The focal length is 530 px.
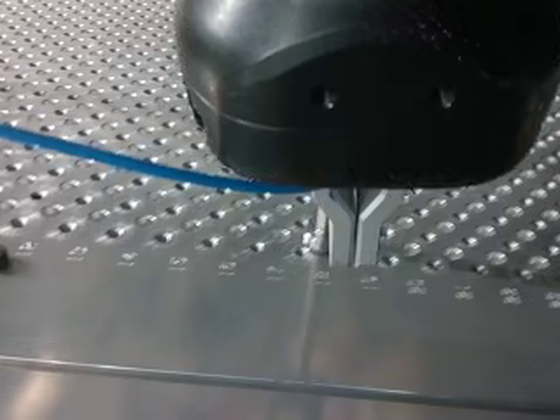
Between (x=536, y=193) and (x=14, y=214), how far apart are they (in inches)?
10.48

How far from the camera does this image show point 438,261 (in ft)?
0.780

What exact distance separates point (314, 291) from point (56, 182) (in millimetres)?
136

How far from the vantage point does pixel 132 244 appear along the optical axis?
230 mm

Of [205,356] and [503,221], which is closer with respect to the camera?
[205,356]

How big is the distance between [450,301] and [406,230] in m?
0.048

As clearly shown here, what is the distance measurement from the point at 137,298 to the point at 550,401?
0.505 ft

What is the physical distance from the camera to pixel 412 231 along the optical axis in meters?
0.253

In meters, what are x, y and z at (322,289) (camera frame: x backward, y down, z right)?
(-0.217, 0.033, 0.018)

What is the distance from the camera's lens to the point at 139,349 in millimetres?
186

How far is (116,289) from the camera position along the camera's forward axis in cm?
20.8

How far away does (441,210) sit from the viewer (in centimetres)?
27.0

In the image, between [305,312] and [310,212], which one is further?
[310,212]

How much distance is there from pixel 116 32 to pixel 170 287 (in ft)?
0.943

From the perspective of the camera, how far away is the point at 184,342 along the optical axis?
19.0cm

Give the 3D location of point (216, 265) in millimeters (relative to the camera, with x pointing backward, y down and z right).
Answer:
(-224, 23, -27)

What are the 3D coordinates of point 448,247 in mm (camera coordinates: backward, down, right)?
(-246, 18, 79)

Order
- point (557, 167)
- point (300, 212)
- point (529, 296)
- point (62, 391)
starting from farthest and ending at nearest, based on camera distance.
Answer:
point (557, 167)
point (300, 212)
point (529, 296)
point (62, 391)

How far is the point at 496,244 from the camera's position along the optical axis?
251 mm

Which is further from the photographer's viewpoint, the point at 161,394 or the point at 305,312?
the point at 305,312

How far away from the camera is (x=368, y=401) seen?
175mm

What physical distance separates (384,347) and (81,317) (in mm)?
110

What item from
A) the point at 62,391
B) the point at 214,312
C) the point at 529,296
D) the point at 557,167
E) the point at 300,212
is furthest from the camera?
the point at 557,167
